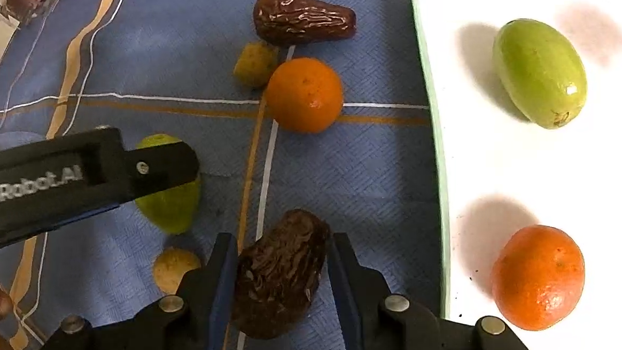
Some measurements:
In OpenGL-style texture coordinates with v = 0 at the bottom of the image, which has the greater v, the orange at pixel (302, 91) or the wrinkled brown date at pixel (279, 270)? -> the orange
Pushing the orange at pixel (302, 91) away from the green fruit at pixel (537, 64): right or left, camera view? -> left
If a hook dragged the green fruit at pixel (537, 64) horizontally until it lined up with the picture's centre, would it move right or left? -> left
